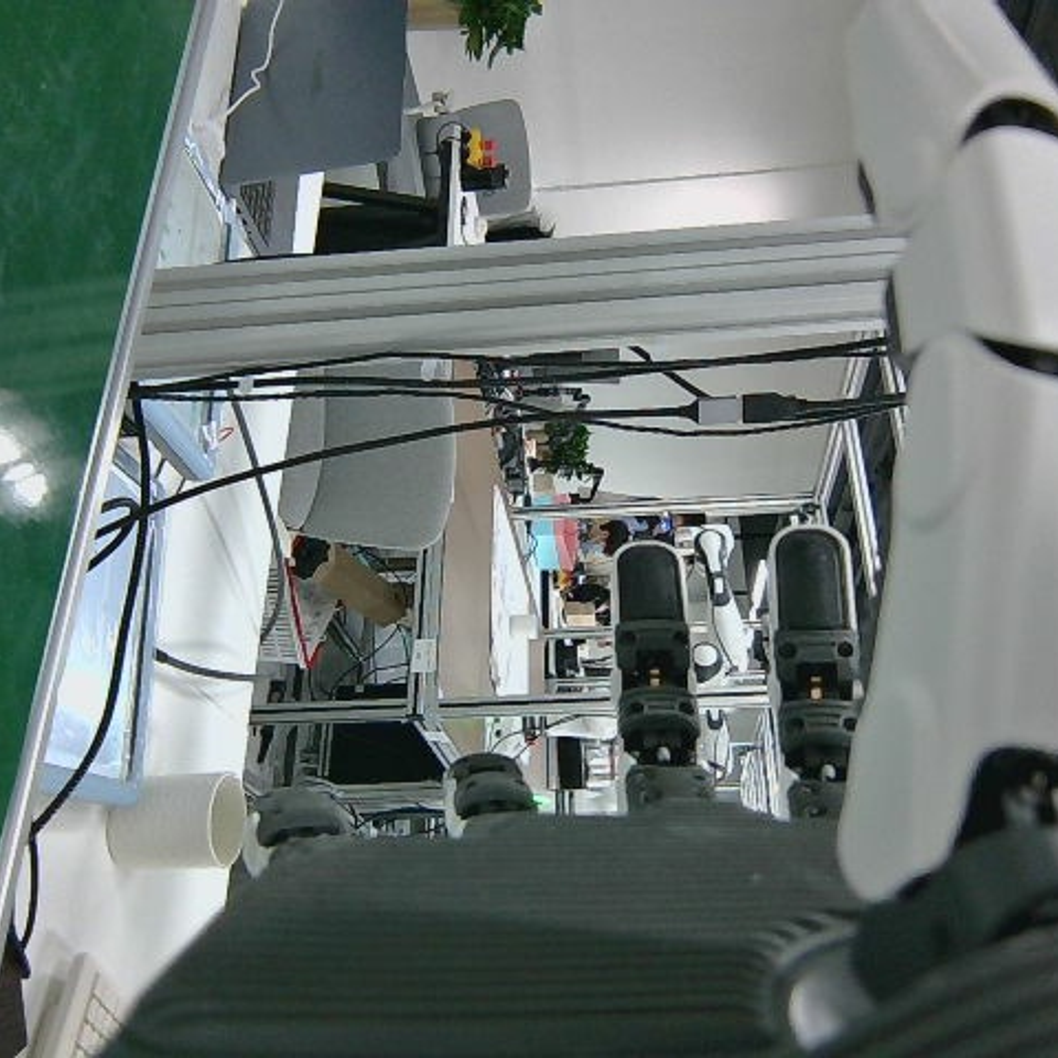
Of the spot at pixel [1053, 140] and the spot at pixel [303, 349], the spot at pixel [303, 349] is lower.
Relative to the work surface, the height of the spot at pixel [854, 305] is 12.9 in.
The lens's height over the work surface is 6.9 in.
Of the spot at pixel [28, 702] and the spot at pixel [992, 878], the spot at pixel [992, 878] is higher.
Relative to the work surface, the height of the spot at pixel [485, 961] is 6.6 in.
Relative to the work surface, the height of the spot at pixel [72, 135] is 0.0 in.
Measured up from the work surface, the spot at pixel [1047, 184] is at 8.6 in.
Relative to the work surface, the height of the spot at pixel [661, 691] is 7.7 in.
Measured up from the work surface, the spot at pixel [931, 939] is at 7.9 in.
